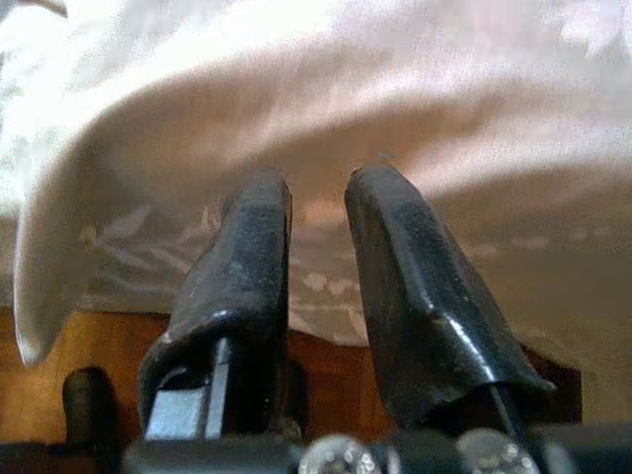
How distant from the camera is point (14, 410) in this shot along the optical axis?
65.0 cm

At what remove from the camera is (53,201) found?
16.9 centimetres

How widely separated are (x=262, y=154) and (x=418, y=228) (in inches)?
3.96

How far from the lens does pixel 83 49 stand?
14.2 cm

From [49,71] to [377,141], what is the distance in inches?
4.96

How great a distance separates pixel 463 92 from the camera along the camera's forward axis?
0.145m

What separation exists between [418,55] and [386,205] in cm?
9.4

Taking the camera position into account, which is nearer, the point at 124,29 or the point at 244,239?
the point at 244,239

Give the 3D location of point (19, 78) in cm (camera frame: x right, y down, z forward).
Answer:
(-11.7, -6.1, 15.4)

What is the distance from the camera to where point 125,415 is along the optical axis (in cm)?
65.1

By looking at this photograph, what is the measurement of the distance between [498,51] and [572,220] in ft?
0.238

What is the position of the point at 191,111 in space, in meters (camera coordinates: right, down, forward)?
(-0.046, -0.045, 0.143)

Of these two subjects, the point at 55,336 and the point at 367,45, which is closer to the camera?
the point at 367,45

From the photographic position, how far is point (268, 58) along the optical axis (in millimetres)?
139

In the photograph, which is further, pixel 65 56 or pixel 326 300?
pixel 326 300

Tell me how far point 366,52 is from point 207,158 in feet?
0.237

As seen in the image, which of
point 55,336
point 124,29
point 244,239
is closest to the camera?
point 244,239

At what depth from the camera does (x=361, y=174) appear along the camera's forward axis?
0.116 m

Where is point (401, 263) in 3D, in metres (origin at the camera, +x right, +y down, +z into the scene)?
(0.013, 0.004, 0.063)

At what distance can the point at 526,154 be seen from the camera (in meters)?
0.144

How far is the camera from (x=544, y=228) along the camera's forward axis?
16.5cm

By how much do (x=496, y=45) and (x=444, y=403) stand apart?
0.135 metres

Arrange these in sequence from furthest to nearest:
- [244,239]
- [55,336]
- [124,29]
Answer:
[55,336] > [124,29] > [244,239]
